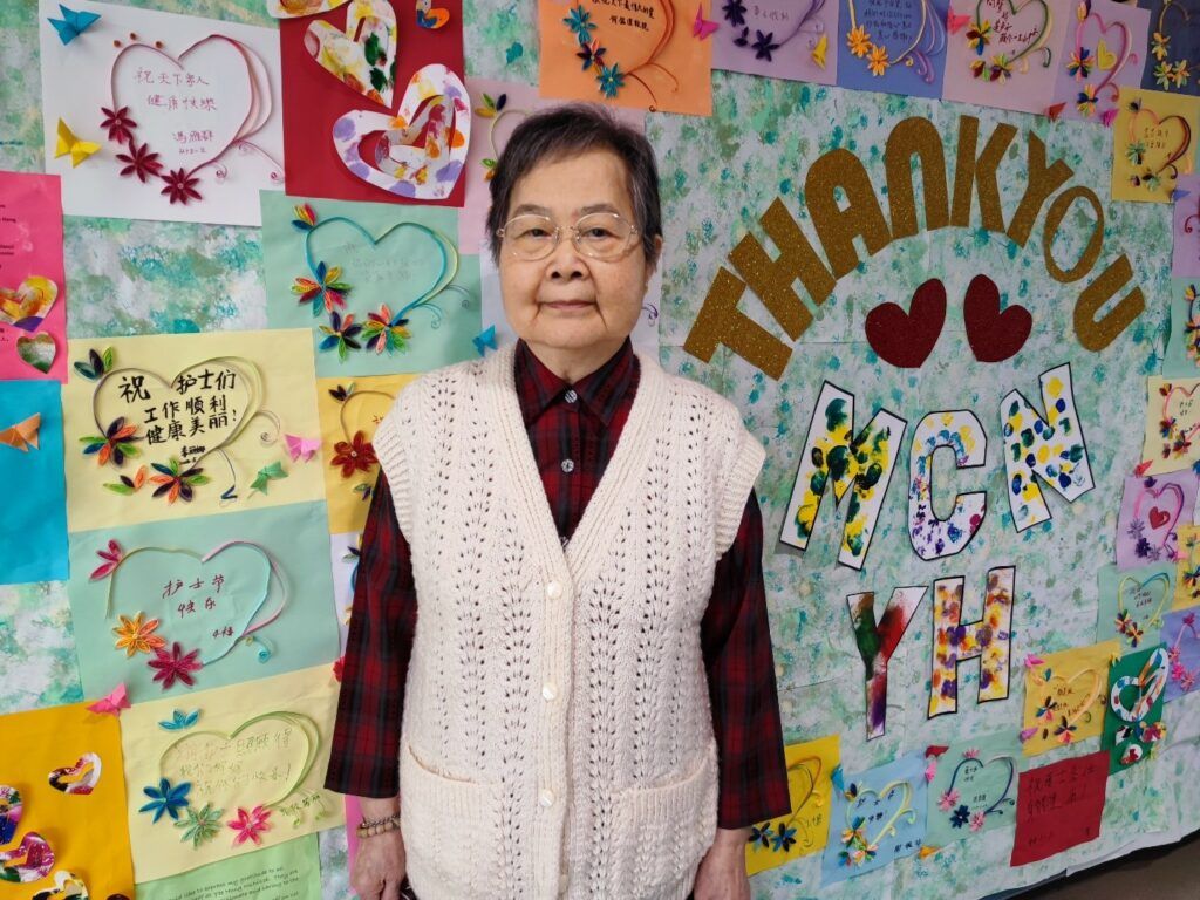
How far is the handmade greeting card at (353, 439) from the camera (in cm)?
110.0
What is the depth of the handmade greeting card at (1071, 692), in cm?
175.1
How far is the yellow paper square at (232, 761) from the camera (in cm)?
108.6
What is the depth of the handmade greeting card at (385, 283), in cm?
107.8
